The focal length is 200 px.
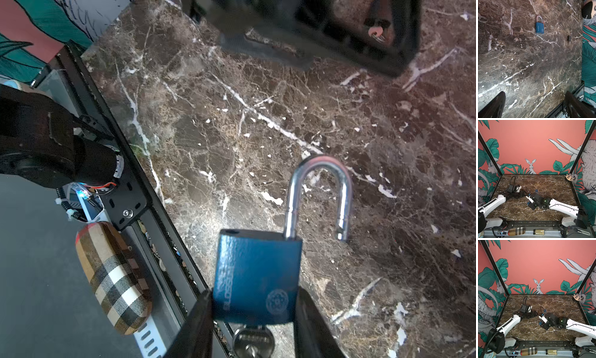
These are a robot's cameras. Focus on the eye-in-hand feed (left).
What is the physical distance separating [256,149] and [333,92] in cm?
12.5

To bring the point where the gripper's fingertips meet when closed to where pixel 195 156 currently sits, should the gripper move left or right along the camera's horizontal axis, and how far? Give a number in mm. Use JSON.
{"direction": "left", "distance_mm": 69}

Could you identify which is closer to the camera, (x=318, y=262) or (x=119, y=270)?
(x=318, y=262)

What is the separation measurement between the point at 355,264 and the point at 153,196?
0.298 metres

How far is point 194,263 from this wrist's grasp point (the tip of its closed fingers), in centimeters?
21.0

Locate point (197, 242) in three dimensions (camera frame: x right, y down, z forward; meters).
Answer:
(-0.057, 0.085, 0.288)

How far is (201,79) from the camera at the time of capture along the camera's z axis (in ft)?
1.109

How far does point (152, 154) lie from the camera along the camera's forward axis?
342mm

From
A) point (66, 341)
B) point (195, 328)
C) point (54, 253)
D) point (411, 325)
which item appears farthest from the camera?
point (54, 253)

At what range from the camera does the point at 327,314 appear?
0.721 ft

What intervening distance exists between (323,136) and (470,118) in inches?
6.15

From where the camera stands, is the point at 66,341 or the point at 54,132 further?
the point at 66,341

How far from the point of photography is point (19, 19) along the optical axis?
0.411m

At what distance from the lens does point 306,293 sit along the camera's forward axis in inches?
3.20

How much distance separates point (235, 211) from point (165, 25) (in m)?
0.349

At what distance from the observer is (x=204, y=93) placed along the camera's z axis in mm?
331

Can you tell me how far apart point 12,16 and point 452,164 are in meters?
0.724

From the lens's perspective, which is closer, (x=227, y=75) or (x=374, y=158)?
(x=374, y=158)

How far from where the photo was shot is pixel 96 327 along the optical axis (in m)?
0.313

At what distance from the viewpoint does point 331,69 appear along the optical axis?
0.271 meters

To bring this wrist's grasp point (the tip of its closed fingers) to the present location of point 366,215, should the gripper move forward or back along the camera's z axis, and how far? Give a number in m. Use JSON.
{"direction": "forward", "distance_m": 0.132}

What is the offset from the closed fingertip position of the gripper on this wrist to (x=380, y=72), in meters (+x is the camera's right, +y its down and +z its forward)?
(0.060, -0.099, -0.003)

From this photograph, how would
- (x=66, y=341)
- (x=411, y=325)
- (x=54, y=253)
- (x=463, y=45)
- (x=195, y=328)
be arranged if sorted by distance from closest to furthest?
(x=195, y=328) → (x=411, y=325) → (x=463, y=45) → (x=66, y=341) → (x=54, y=253)

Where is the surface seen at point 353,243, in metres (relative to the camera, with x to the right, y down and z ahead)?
(0.136, 0.071, 0.224)

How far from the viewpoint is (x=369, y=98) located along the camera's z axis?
24.8cm

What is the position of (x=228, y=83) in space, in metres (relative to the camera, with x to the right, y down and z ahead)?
(-0.014, -0.139, 0.320)

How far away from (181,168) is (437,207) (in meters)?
0.329
